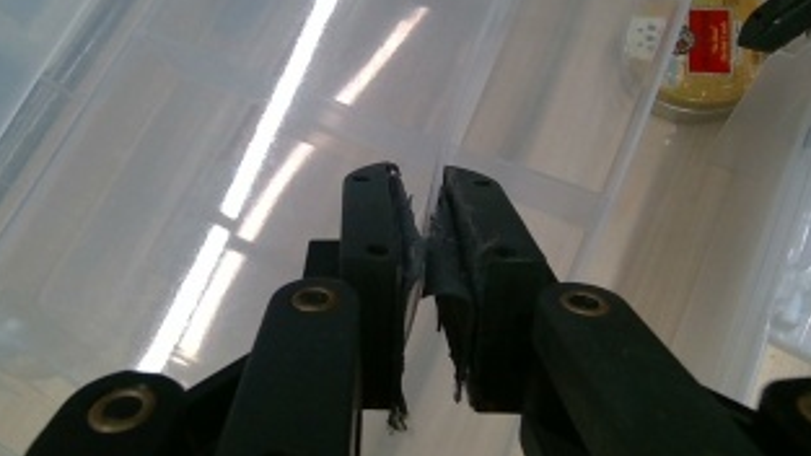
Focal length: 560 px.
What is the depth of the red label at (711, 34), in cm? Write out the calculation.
Physical size ~ 3.2 cm
Endpoints: (711, 11), (711, 73)
Size in the image = 73 - 11 = 62 px
Depth = focal length * physical size / size in the image = 560 * 3.2 / 62 = 28.9 cm
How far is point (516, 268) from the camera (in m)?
0.079
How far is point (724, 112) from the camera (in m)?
0.282
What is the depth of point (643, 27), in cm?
30.7
